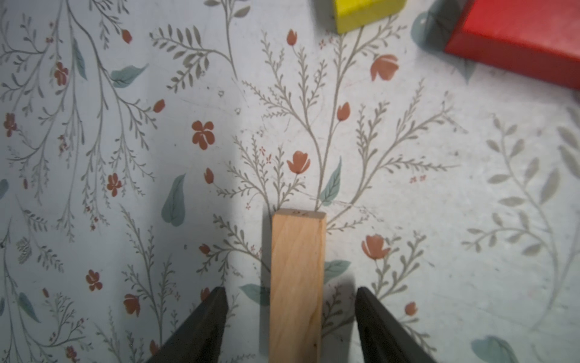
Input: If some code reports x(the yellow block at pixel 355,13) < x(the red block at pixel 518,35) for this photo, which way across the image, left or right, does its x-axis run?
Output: Right
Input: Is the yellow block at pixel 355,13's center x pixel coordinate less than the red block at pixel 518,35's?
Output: Yes
